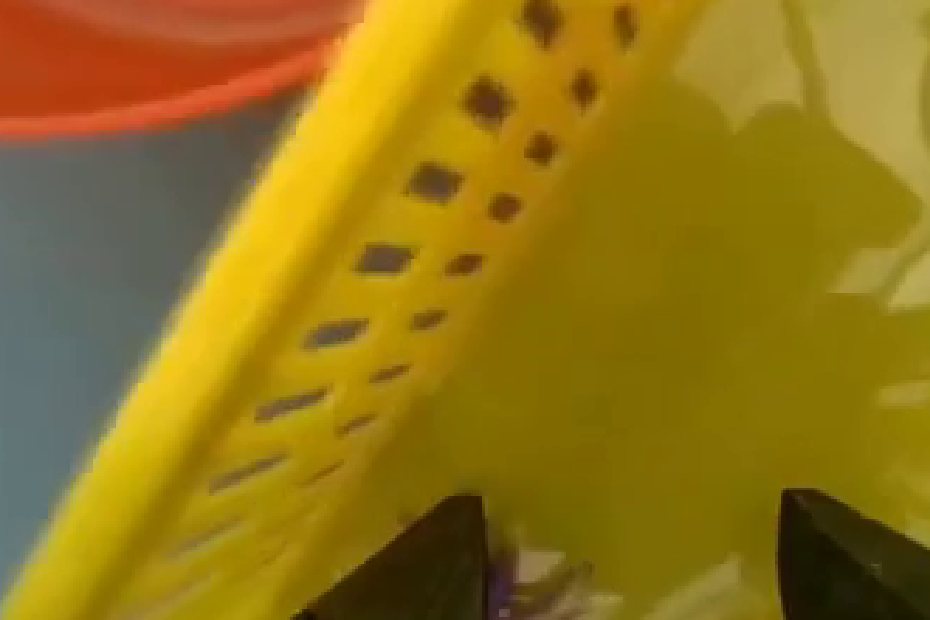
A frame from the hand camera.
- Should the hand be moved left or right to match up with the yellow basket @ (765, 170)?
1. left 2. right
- 2. right
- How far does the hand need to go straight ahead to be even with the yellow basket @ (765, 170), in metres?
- 0.009 metres
